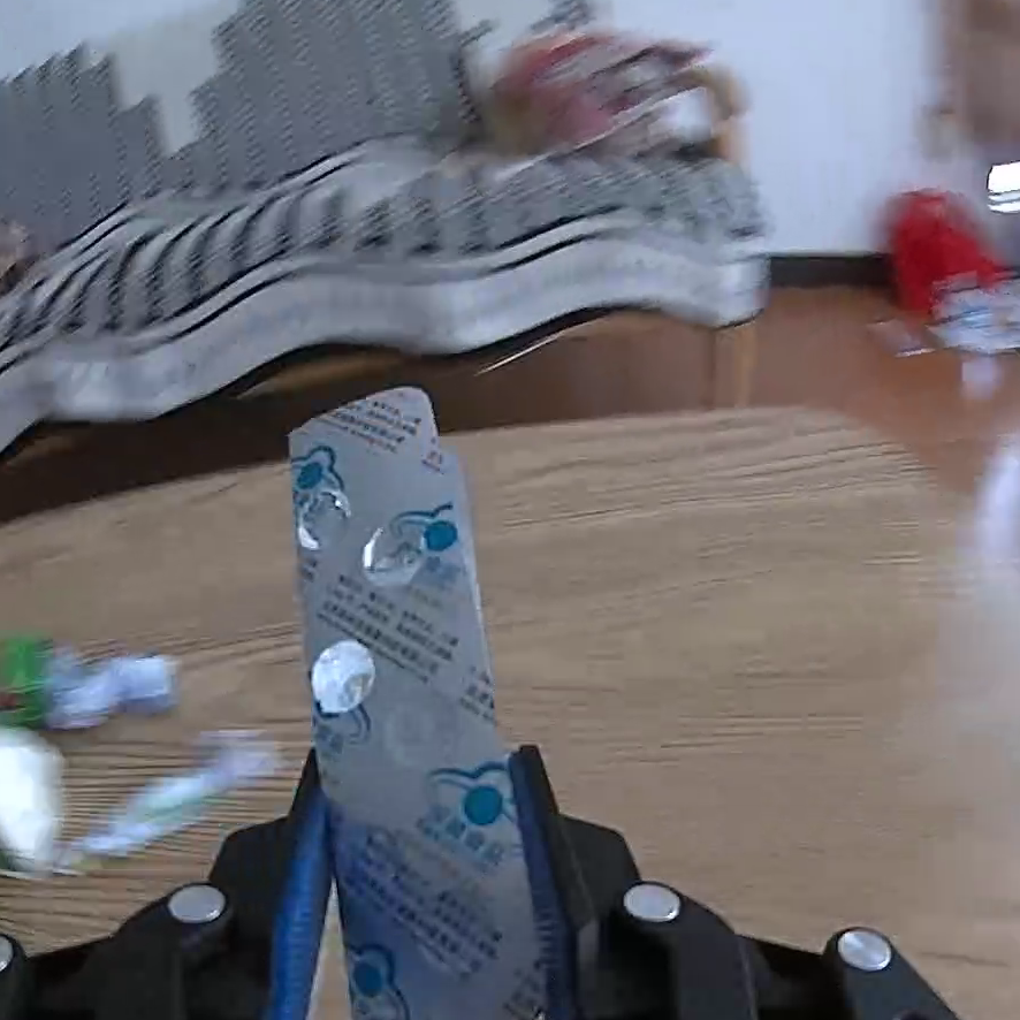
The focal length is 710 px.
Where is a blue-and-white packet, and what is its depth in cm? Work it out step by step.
Location: (411, 753)
Edge pixels: (312, 729), (492, 703)
Size in the image = √((492 − 312)² + (729 − 703)²) = 182 px
True size ≈ 3.0 cm
Depth = focal length × true size / size in the image = 710 × 3.0 / 182 = 11.7 cm
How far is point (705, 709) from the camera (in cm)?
30.3
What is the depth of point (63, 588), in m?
0.440
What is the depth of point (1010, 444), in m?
1.096
